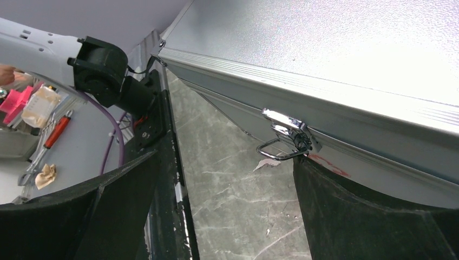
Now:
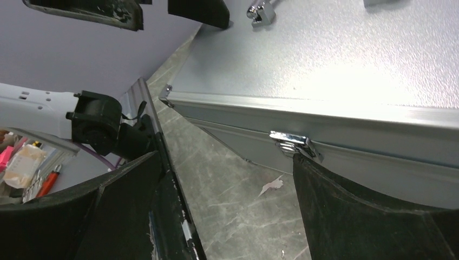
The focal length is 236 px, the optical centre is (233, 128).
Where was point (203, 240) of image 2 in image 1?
[192, 205]
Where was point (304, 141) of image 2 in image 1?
[299, 126]
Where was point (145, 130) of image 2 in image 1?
[151, 86]
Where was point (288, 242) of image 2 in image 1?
[275, 222]
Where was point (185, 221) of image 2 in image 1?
[178, 183]
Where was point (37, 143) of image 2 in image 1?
[52, 86]
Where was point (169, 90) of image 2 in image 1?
[162, 45]
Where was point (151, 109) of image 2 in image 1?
[160, 65]
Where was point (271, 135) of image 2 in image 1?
[265, 113]
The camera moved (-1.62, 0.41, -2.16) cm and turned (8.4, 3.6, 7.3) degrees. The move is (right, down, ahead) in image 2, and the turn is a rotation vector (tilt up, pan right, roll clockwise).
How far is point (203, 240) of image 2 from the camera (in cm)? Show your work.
Match in image 1: (192, 205)
Lens distortion: small
Without the rotation = (192, 205) rotated by (-8.4, -3.6, -7.3) degrees = (187, 253)
Disparity in x = 187 - 203 = -16 px
Pixels from centre = 187 - 233 = -46 px
Depth = (focal length · move right - pixels from centre · move ahead) / disparity = (236 · (-1.62) - (-46) · (-2.16)) / (-16) = (-382.32 - 99.36) / (-16) = -481.68 / (-16) = 30.1 cm
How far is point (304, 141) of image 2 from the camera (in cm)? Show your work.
Match in image 1: (299, 126)
Lens distortion: small
Without the rotation = (299, 126) rotated by (-8.4, -3.6, -7.3) degrees = (285, 153)
Disparity in x = 285 - 304 = -19 px
Pixels from centre = 285 - 233 = 52 px
Depth = (focal length · move right - pixels from centre · move ahead) / disparity = (236 · (-1.62) - 52 · (-2.16)) / (-19) = (-382.32 - (-112.32)) / (-19) = -270 / (-19) = 14.2 cm
